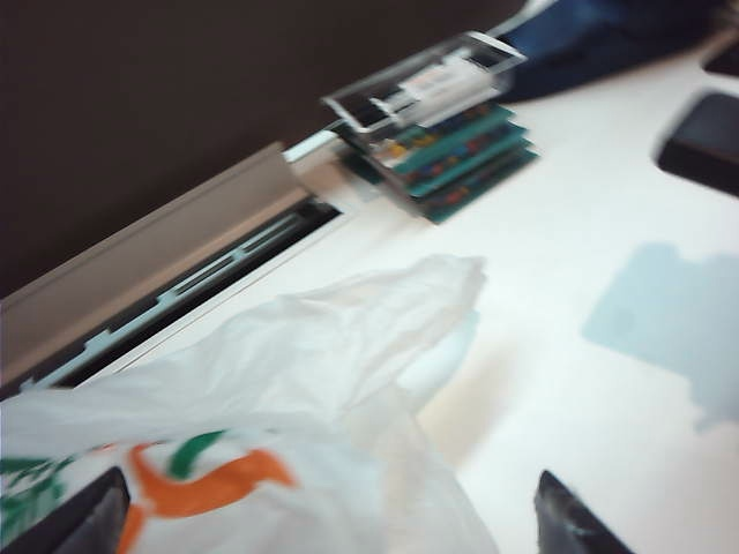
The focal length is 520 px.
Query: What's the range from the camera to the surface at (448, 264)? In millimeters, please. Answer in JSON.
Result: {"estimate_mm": 315}
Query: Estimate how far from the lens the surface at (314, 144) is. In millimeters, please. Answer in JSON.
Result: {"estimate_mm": 639}
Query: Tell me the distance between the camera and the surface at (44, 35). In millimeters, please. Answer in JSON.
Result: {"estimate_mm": 425}
